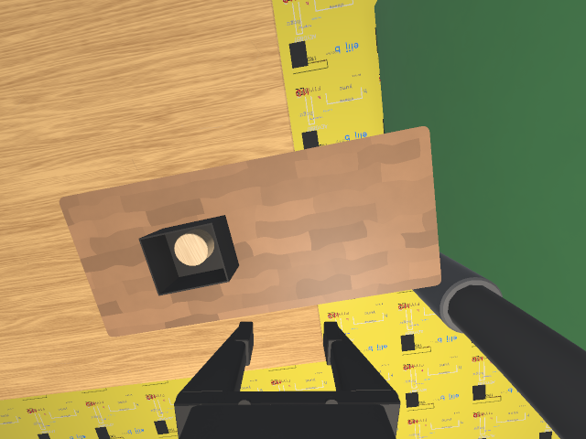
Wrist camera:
the cylinder seen at (194, 247) camera depth (mm) = 333
distance from camera to pixel (124, 307) (mm) = 387
the bin seen at (182, 274) depth estimate (mm) = 371
